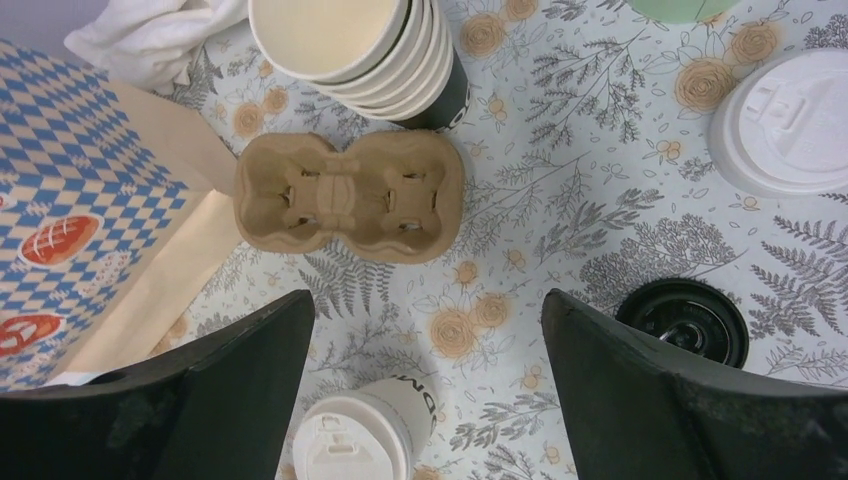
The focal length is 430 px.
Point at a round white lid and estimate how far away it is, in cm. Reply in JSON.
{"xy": [793, 109], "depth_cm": 26.0}
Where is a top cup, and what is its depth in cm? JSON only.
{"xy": [325, 39], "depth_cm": 21.1}
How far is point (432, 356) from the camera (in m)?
0.395
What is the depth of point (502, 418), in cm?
37.3
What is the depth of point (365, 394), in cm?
30.4
